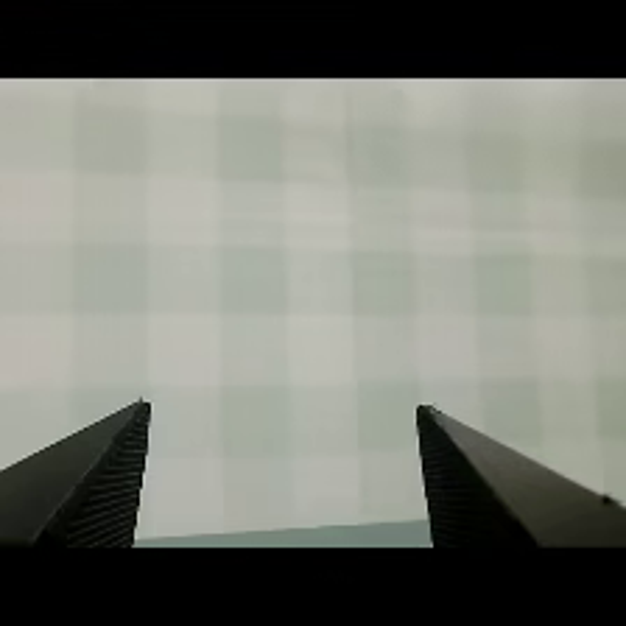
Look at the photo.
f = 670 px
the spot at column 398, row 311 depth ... 0.387 metres
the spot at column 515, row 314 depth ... 0.404 metres
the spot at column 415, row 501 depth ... 0.378 metres
